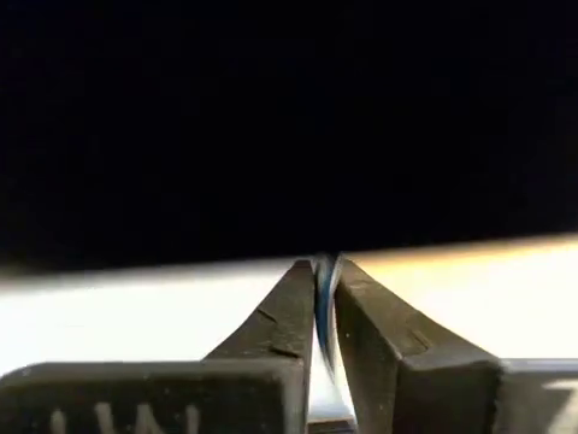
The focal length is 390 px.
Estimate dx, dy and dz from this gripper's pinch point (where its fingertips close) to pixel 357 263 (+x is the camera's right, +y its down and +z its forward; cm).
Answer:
(2.2, 0.5, 9.1)

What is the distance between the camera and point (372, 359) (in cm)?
7.1

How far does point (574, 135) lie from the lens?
0.186 m

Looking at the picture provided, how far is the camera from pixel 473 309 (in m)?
0.213

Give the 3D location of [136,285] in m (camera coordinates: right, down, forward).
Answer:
(-0.077, 0.034, 0.199)

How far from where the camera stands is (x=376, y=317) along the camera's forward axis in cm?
7.2

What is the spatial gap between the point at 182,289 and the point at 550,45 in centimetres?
20.9

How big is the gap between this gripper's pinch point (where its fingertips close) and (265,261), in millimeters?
93

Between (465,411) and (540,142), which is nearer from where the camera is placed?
(465,411)

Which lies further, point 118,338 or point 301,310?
point 118,338

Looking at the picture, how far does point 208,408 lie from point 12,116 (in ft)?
0.619

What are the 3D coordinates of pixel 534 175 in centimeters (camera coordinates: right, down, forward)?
(12.2, -2.1, 19.1)

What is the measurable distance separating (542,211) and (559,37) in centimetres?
8.2

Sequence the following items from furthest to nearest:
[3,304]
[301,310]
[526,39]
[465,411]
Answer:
[3,304]
[526,39]
[301,310]
[465,411]

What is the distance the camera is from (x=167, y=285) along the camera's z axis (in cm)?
20.0

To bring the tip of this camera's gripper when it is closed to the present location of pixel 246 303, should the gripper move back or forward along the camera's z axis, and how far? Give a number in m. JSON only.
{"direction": "forward", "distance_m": 0.096}

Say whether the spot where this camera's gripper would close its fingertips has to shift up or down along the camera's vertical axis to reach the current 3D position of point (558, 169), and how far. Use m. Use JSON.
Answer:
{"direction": "up", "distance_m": 0.042}

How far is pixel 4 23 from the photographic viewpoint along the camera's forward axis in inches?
6.33

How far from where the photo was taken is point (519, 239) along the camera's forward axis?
20.2cm

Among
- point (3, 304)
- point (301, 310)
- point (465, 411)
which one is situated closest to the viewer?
point (465, 411)

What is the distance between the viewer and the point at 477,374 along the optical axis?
0.039 m

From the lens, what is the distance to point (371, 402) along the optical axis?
7.2 cm

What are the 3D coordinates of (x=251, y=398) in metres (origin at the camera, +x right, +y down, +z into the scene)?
(-0.003, 0.016, 0.035)

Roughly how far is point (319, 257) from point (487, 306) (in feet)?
0.325

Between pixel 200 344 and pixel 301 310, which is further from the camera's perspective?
pixel 200 344

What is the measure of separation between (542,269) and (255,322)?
0.653ft

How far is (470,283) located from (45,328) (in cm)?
22.5
